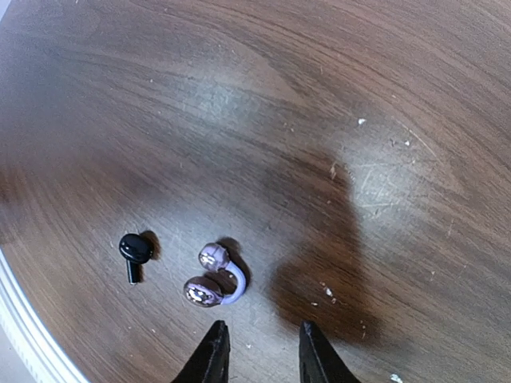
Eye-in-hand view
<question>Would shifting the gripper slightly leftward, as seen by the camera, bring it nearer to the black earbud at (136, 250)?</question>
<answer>yes</answer>
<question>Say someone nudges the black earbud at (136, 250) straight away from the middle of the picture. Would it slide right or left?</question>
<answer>left</answer>
